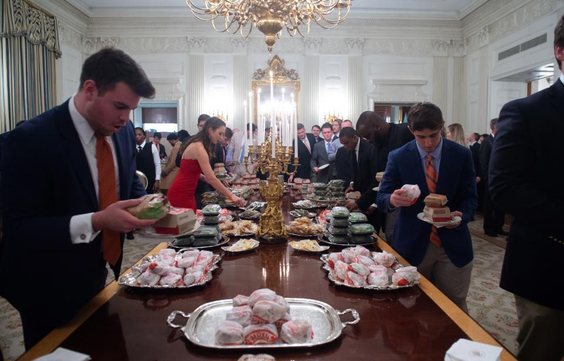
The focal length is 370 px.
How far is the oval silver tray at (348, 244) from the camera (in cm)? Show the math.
Opposite edges: (317, 240), (376, 241)
Actual size ~ 31.7 cm
Size in pixels = sqrt((376 - 317)**2 + (241 - 240)**2) = 59 px
Distance from the camera = focal length * actual size / size in pixels = 370 * 31.7 / 59 = 198.8 cm
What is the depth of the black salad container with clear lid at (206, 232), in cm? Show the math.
Opposite edges: (192, 232), (219, 230)
Actual size ~ 14.0 cm
Size in pixels = sqrt((219 - 192)**2 + (232 - 230)**2) = 27 px
Distance from the camera = focal length * actual size / size in pixels = 370 * 14.0 / 27 = 191.9 cm
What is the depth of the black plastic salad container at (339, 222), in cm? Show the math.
Opposite edges: (330, 221), (349, 223)
Actual size ~ 10.4 cm
Size in pixels = sqrt((349 - 330)**2 + (223 - 221)**2) = 19 px
Distance from the camera = focal length * actual size / size in pixels = 370 * 10.4 / 19 = 202.5 cm
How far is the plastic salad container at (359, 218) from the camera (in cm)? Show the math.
Opposite edges: (348, 217), (367, 218)
Actual size ~ 10.4 cm
Size in pixels = sqrt((367 - 348)**2 + (218 - 217)**2) = 19 px
Distance from the camera = focal length * actual size / size in pixels = 370 * 10.4 / 19 = 202.5 cm
